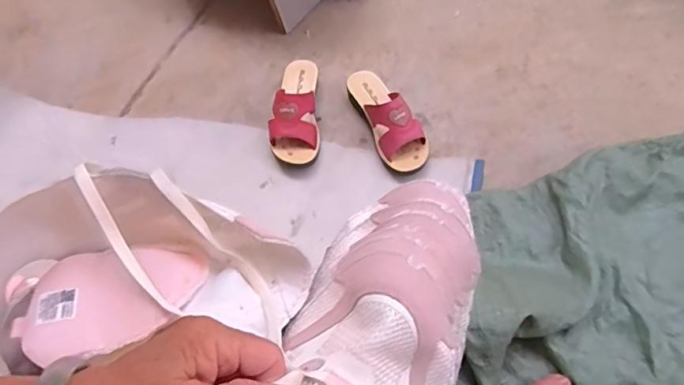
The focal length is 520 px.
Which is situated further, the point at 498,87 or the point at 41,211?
the point at 498,87

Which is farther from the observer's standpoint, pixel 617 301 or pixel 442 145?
pixel 442 145

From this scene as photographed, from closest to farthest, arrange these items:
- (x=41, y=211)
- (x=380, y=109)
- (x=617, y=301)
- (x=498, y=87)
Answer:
(x=41, y=211) → (x=617, y=301) → (x=380, y=109) → (x=498, y=87)

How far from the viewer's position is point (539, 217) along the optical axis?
0.803m

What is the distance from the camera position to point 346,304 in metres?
0.340

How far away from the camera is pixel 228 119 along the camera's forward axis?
3.231ft

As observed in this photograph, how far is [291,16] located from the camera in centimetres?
106.4

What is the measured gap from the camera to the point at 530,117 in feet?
3.072

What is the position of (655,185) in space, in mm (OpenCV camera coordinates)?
(503, -11, 833)

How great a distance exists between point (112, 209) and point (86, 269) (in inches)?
2.11

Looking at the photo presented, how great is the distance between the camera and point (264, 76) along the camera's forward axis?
1.007 m

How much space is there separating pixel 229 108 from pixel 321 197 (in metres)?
0.270

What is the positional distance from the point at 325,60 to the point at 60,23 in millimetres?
584

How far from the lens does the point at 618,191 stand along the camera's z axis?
0.826m

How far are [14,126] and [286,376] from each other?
3.049ft

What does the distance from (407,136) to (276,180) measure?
239mm

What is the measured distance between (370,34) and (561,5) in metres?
0.392

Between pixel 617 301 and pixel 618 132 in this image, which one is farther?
pixel 618 132

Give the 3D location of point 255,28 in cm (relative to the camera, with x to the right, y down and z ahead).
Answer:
(-17.7, -33.6, 106.1)

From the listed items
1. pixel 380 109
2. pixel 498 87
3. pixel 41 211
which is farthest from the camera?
pixel 498 87

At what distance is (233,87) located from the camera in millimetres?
1010

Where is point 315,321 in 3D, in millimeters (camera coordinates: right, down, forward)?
(-18, 87, 351)

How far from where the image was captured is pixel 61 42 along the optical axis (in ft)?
3.610
